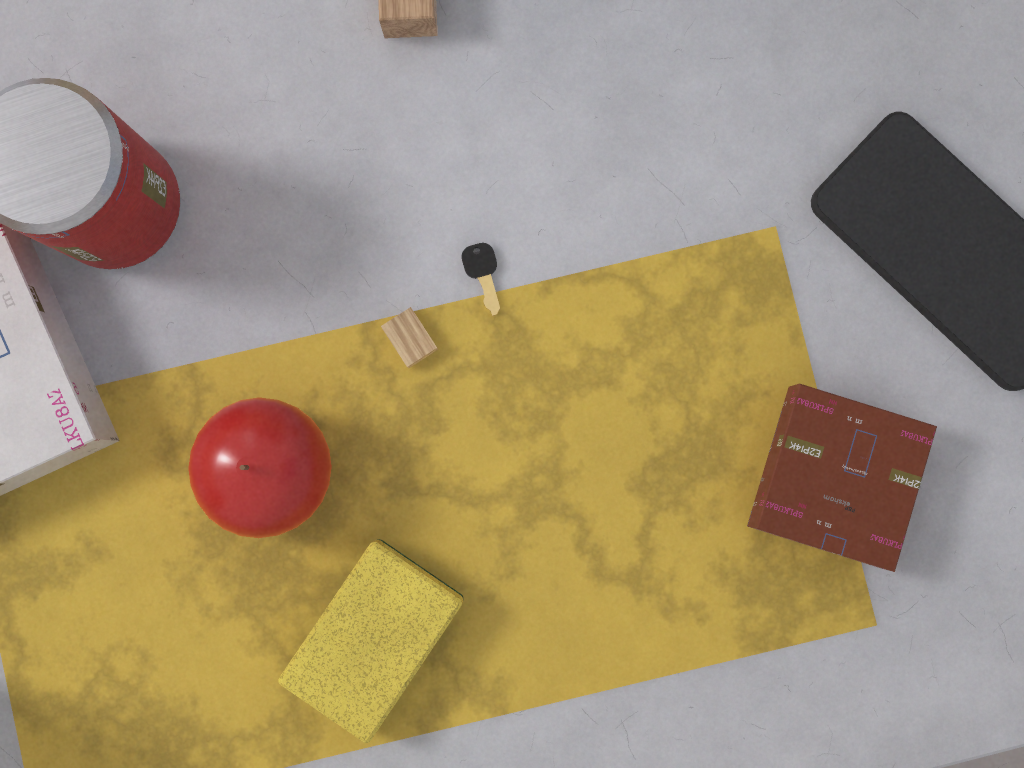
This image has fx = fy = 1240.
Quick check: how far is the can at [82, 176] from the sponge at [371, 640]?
0.269 metres

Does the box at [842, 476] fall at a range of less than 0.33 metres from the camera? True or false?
false

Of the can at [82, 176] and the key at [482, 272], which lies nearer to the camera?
the can

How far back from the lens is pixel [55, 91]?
0.576 metres

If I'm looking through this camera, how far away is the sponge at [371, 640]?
0.640 metres

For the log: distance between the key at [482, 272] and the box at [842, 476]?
0.219 metres

